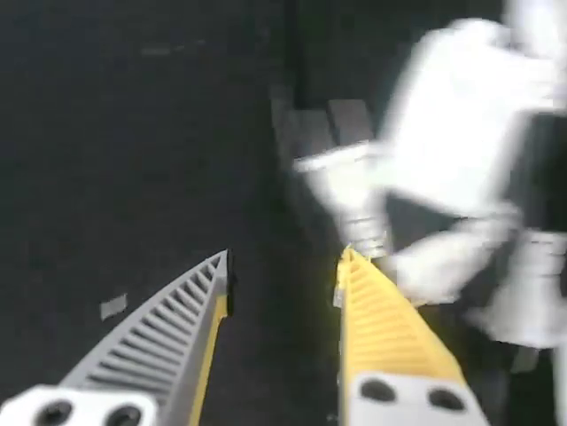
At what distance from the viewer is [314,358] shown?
14.9 centimetres

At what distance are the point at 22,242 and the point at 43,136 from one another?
1.67 inches

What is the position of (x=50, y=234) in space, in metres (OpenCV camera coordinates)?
(-0.085, 0.010, 0.154)

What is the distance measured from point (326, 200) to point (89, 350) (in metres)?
0.112

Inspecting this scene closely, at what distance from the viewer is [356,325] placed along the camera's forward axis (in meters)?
0.097

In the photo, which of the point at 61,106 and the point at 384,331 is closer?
the point at 384,331

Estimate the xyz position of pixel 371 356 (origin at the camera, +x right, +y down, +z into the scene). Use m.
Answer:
(0.021, 0.032, 0.087)

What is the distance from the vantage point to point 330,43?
0.129m

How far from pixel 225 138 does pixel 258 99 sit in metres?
0.017

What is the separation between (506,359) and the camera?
0.132 meters

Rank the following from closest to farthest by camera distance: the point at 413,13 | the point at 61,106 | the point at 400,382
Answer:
the point at 400,382, the point at 413,13, the point at 61,106

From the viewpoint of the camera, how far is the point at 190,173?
0.143m

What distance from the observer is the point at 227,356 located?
0.502 ft

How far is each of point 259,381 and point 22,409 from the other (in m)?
0.098

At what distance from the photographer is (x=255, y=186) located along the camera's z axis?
140 mm

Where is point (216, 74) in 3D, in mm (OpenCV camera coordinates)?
(-19, -45, 135)

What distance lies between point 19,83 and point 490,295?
17.6 cm

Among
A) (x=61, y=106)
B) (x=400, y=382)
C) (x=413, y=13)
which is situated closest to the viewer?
(x=400, y=382)

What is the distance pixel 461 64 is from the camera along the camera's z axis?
0.369 ft

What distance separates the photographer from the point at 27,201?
153 millimetres

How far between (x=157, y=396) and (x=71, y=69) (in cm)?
11.7

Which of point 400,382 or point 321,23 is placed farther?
point 321,23

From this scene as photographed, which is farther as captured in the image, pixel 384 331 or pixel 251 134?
pixel 251 134
